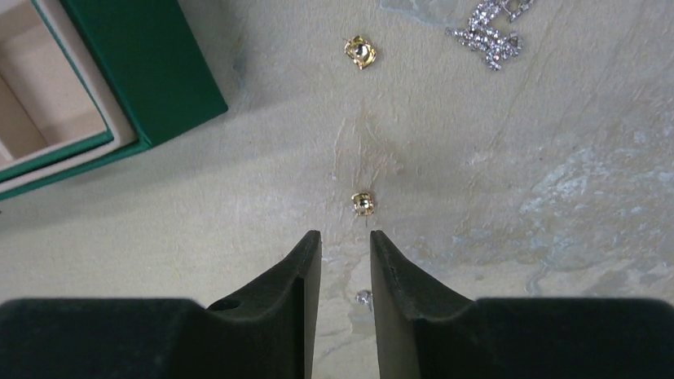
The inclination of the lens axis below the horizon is 65 deg.
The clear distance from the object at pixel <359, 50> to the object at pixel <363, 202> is 0.058m.
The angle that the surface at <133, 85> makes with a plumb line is 2 deg.
